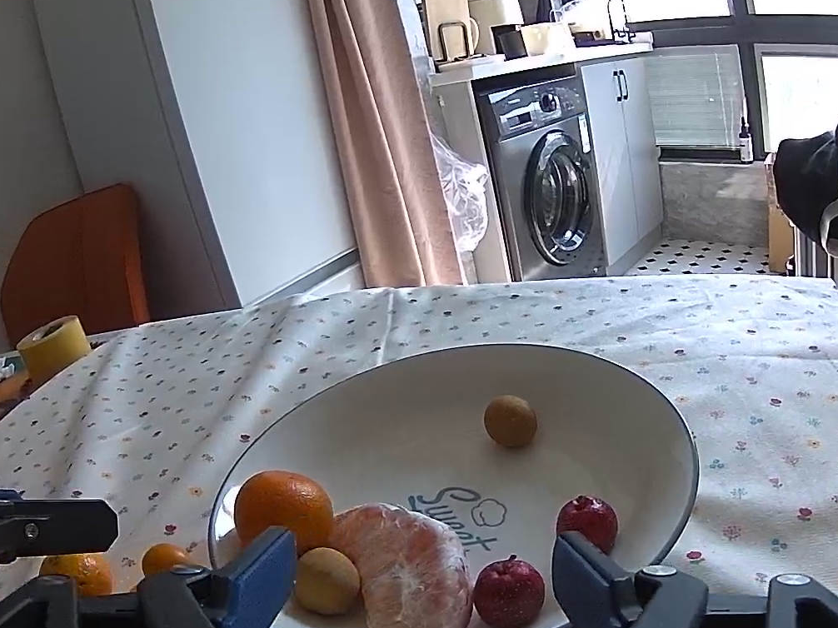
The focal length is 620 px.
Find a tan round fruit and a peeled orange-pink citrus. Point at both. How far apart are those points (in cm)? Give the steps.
Tan round fruit: at (509, 421), depth ≈ 30.8 cm
Peeled orange-pink citrus: at (414, 575), depth ≈ 22.6 cm
Difference in the image plane ≈ 7.1 cm
Depth difference = 30.8 - 22.6 = 8.2 cm
Total distance = √(difference in the image plane² + depth difference²) = √(7.1² + 8.2²) = 10.8 cm
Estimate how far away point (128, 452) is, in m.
0.41
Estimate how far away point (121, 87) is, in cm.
101.6
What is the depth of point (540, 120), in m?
1.76
